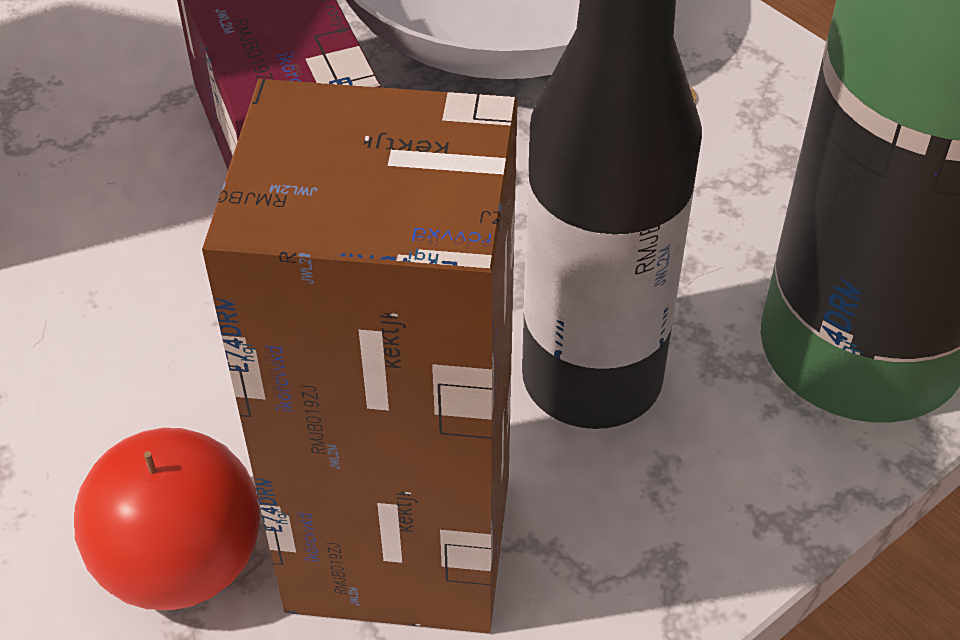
- depth at the box at <373, 342> (centimetres): 38.8
- the surface at <445, 61> vs the surface at <444, 222> closest: surface at <444, 222>
- the surface at <688, 278> z-depth (centimetres): 62.4
- farther from camera (the surface at <191, 349> vs the surface at <634, 291>): surface at <191, 349>
